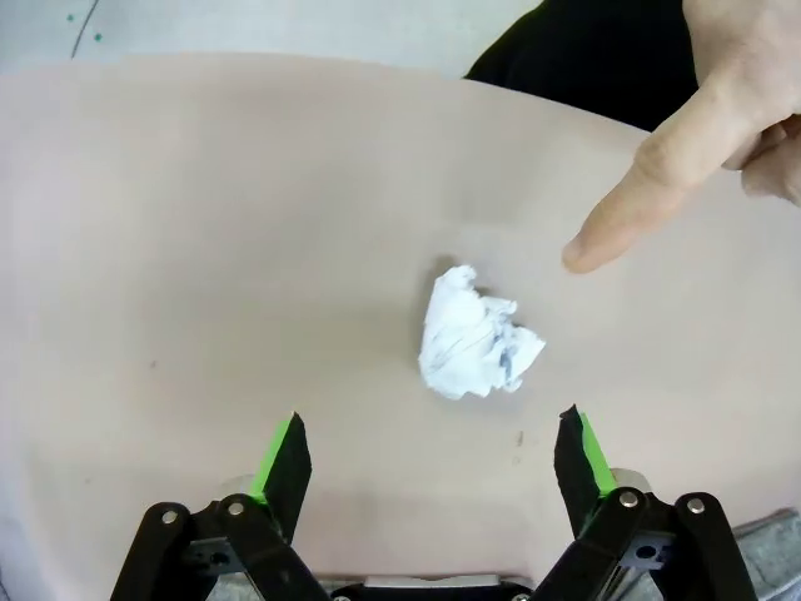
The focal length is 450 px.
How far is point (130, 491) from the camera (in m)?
0.208
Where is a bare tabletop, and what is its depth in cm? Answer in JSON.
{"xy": [202, 226], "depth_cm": 18.4}
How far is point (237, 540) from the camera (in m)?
0.084
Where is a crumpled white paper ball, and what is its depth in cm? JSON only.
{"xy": [476, 333], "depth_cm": 18.6}
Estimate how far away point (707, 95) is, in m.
0.109
